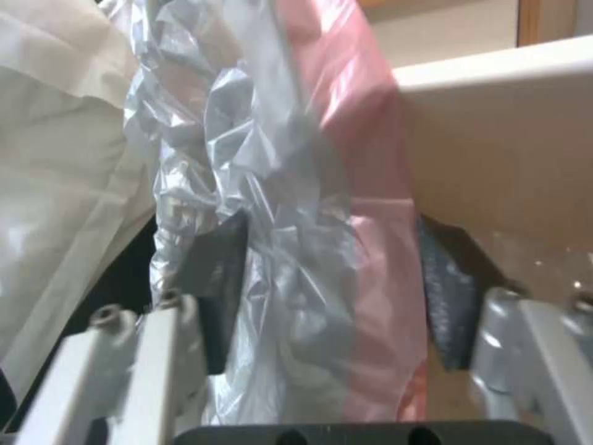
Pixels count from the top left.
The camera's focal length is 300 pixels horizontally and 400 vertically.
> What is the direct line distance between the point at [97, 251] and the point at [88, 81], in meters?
0.140 m or so.
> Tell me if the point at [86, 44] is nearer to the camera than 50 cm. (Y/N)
Y
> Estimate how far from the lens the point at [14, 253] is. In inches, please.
About 10.7 in from the camera.
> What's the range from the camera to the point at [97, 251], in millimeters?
Roughly 321 mm from the viewpoint.
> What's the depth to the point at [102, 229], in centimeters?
Approximately 32.1 cm.
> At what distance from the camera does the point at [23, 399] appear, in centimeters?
Roughly 29.2 cm from the viewpoint.
